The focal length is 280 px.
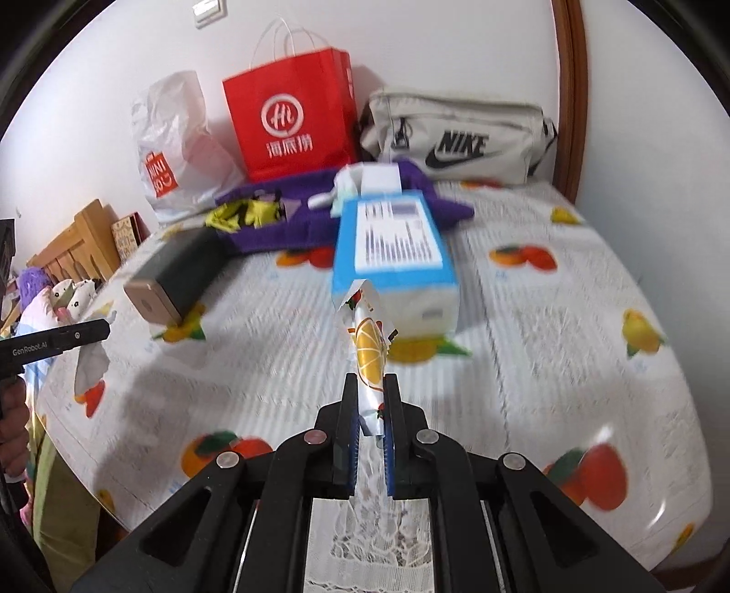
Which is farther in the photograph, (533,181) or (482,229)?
(533,181)

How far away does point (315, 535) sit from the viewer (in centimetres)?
12.2

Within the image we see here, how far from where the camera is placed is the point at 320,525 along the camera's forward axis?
0.127 metres

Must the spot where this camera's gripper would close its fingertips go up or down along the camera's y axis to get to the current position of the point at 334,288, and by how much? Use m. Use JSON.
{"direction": "up", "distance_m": 0.051}

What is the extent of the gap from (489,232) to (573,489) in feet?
0.988

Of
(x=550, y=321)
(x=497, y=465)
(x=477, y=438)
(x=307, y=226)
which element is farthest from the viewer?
(x=307, y=226)

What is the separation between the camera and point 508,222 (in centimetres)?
34.2

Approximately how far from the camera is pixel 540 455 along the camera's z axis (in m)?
0.140

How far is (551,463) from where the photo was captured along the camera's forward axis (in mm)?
134

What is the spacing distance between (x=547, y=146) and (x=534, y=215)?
320 mm

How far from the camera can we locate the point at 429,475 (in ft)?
0.210

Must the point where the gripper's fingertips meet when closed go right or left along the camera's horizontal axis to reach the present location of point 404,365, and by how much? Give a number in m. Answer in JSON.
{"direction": "right", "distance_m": 0.023}

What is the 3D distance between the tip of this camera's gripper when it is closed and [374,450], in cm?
6.0

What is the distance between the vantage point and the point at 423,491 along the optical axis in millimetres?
62

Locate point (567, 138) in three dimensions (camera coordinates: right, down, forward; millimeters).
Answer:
(460, -402, 443)

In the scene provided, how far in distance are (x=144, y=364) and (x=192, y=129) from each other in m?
0.452

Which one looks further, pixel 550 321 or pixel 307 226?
pixel 307 226

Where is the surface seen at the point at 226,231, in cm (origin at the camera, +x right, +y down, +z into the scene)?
(-19.9, -10.8, 34.1)

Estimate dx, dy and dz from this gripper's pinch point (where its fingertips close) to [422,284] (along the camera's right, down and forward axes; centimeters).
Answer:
(3.3, -5.3, 5.5)

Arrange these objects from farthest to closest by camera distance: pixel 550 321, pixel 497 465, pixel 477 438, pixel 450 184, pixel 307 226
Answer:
pixel 450 184 > pixel 307 226 > pixel 550 321 > pixel 477 438 > pixel 497 465

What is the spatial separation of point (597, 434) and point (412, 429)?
0.552 feet

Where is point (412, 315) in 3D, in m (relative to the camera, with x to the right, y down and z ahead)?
(0.030, 0.004, 0.203)

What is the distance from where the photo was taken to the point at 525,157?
1.341 ft

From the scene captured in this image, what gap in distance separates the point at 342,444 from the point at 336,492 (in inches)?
0.58

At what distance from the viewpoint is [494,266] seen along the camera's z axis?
0.276m

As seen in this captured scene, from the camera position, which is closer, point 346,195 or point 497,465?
point 497,465

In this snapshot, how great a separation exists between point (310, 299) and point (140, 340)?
224 mm
